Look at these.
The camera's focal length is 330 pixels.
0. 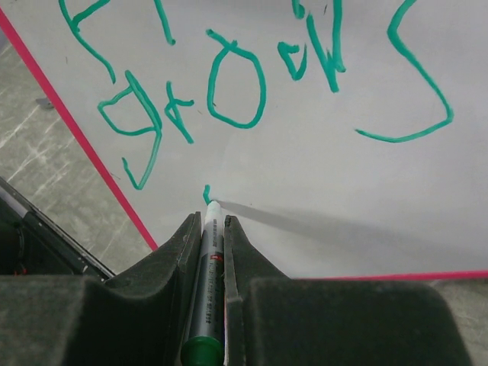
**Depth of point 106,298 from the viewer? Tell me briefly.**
0.039 m.

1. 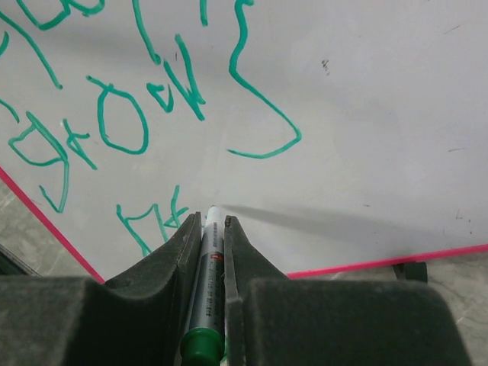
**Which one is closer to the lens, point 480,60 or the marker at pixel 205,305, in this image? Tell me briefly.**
It's the marker at pixel 205,305.

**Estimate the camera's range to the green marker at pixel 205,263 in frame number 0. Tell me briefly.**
About 0.111 m from the camera.

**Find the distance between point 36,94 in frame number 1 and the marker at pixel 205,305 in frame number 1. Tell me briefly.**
Straight line: 0.149 m.

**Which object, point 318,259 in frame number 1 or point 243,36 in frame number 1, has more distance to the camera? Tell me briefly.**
Point 318,259 in frame number 1 is farther.

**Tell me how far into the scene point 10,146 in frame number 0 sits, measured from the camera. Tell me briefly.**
0.410 m, roughly.

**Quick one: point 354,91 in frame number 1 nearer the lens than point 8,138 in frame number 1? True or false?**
true

